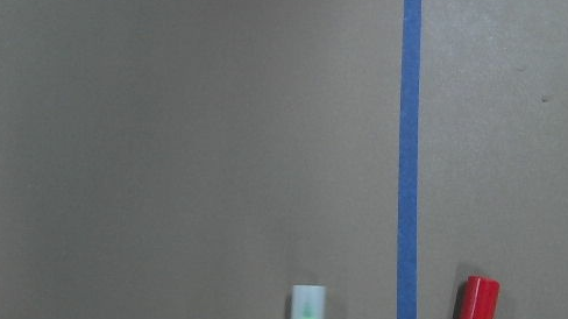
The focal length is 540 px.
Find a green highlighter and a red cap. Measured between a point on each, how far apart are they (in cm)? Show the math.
Green highlighter: at (309, 298), depth ≈ 27.3 cm
Red cap: at (482, 290), depth ≈ 26.5 cm
Difference in the image plane ≈ 8.6 cm
Depth difference = 27.3 − 26.5 = 0.8 cm
Straight-line distance = √(difference in the image plane² + depth difference²) = √(8.6² + 0.8²) = 8.6 cm
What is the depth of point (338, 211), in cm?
28.5
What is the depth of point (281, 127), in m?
0.294
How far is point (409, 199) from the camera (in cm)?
28.6
